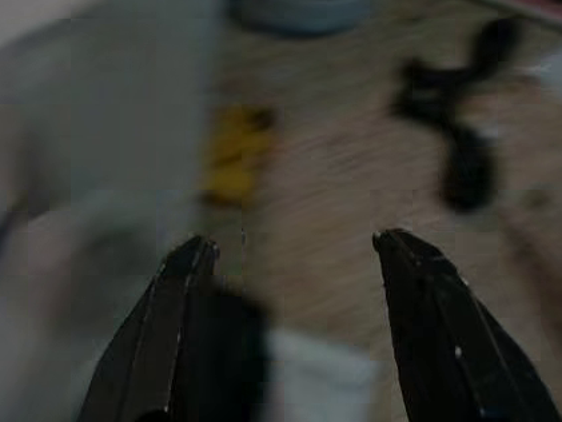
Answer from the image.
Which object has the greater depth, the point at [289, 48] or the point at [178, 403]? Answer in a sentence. Comparing the point at [178, 403] and the point at [289, 48], the more distant object is the point at [289, 48].
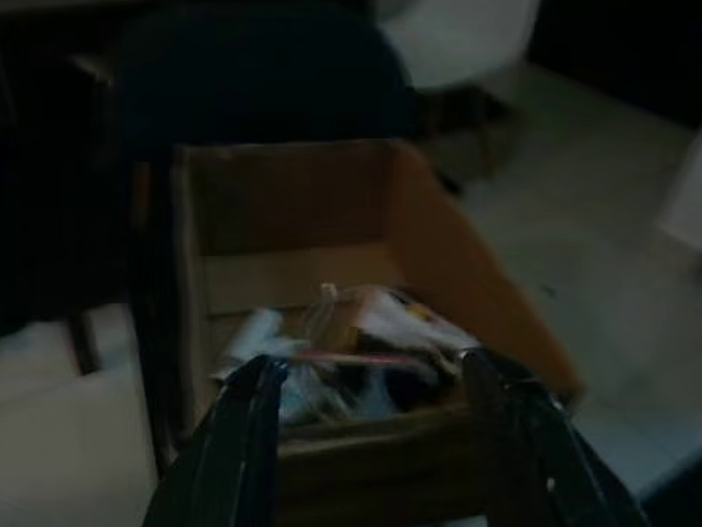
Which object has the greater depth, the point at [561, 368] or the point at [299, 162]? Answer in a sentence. Comparing the point at [299, 162] and the point at [561, 368], the more distant object is the point at [299, 162].
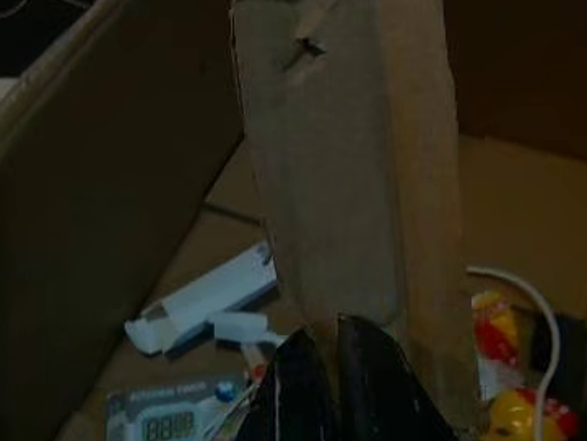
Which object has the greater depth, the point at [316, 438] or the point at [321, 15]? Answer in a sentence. Comparing the point at [321, 15] and the point at [316, 438], the more distant object is the point at [321, 15].
